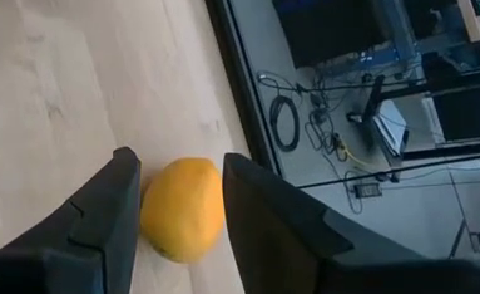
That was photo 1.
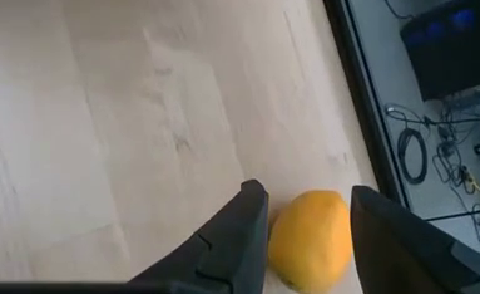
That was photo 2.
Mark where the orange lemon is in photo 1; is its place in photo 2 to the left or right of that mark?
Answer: right
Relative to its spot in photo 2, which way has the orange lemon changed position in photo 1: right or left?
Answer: left
